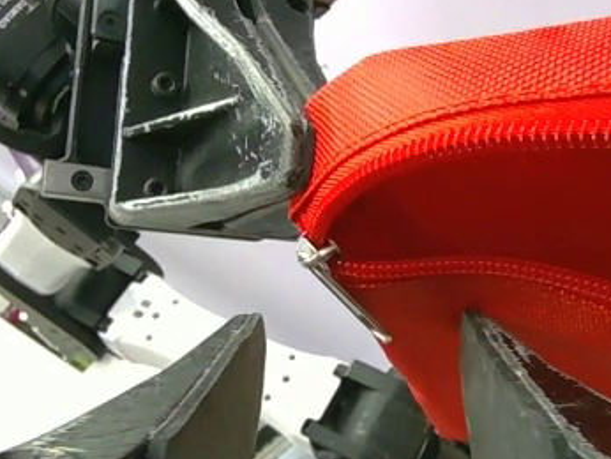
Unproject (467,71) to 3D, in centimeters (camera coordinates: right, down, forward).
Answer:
(2.6, -2.5, 11.0)

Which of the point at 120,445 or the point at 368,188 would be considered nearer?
the point at 120,445

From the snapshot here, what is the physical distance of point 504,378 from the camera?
99 mm

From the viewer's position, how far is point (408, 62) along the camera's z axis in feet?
0.397

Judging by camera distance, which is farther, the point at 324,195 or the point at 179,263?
the point at 179,263

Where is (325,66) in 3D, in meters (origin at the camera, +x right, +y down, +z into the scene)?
(0.021, -0.160, 0.685)

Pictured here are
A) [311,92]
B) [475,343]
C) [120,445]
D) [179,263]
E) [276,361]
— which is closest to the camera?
[120,445]

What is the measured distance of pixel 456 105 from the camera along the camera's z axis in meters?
0.107

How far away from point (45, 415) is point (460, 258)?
276.2 cm

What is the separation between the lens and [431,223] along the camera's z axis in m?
0.125

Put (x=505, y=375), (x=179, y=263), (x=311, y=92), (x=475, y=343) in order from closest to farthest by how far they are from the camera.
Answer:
(x=505, y=375) → (x=475, y=343) → (x=311, y=92) → (x=179, y=263)

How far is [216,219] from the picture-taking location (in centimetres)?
17.8

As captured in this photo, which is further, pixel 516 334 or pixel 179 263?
pixel 179 263

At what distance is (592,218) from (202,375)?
0.066 metres

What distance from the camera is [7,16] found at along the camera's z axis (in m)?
0.263

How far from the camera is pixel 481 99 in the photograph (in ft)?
0.342

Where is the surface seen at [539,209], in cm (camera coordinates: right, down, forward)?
(3.9, -0.3, 11.2)

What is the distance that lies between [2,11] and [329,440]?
1.072 ft

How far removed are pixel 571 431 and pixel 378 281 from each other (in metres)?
0.060

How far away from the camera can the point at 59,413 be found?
2.646 metres

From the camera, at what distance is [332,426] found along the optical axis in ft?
1.556

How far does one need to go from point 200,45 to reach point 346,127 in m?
0.083

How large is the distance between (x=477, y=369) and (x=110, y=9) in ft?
0.484
